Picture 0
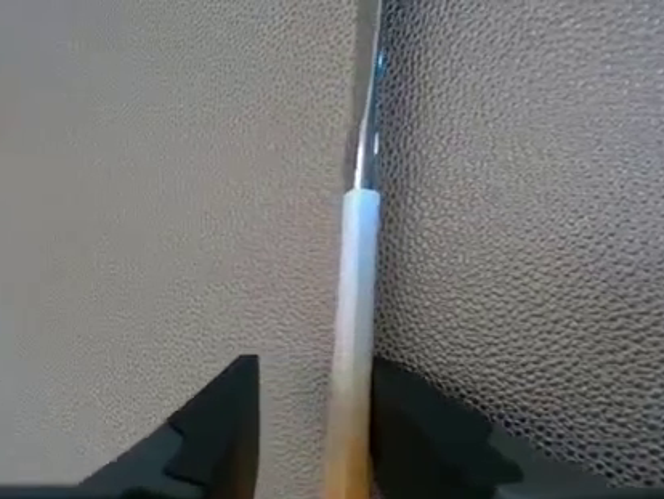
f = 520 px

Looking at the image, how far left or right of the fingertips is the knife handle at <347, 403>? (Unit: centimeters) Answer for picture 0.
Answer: 0.4 cm to the right
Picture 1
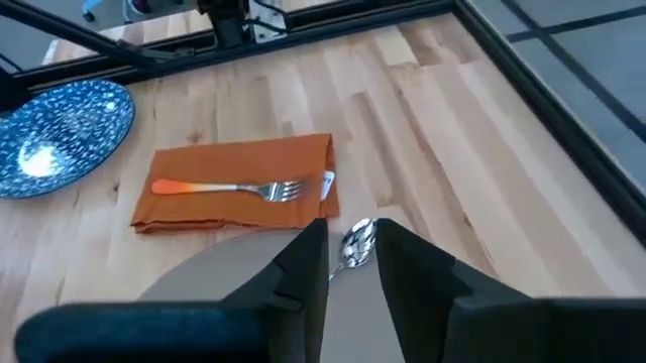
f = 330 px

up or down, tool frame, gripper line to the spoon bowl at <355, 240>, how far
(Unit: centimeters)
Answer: 12.3 cm down
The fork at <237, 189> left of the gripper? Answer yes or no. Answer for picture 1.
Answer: yes
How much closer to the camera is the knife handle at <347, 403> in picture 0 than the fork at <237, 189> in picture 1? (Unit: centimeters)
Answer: 28.1 cm
